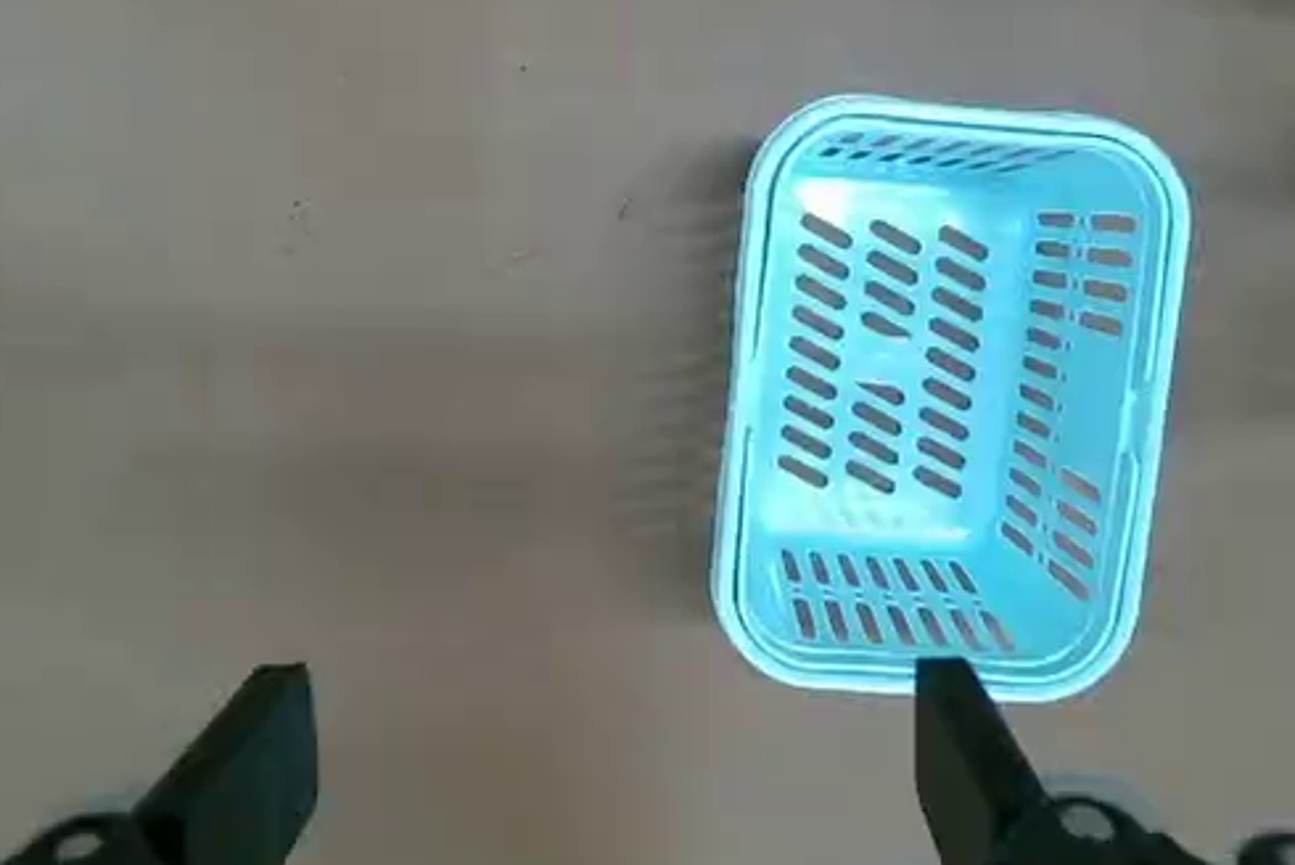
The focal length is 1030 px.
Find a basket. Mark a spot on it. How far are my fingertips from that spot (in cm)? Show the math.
Where the fingertips would meet: pixel (624, 667), depth ≈ 15.6 cm
Basket: pixel (958, 400), depth ≈ 60.7 cm
Forward = object depth − fingertip depth = 60.7 − 15.6 = 45.1 cm
Right of the fingertips ≈ 17.3 cm
Down from the fingertips ≈ 0.0 cm
Straight-line distance = √(forward² + right² + down²) = √(45.1² + 17.3² + 0.0²) = 48.3 cm
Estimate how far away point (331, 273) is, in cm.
60.7
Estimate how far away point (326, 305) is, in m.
0.608
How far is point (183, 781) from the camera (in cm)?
10.9
